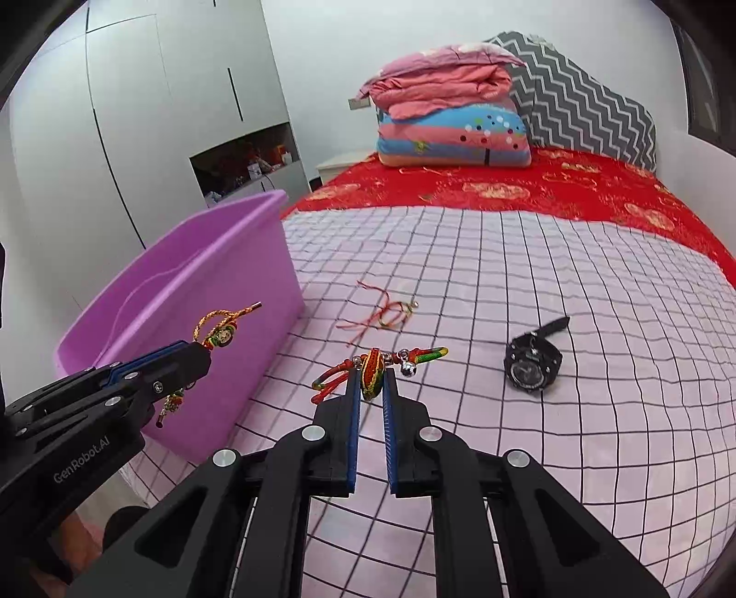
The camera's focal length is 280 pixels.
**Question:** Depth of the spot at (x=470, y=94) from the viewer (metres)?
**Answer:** 0.790

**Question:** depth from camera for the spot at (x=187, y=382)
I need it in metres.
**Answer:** 0.120

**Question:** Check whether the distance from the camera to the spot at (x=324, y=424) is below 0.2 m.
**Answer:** Yes.

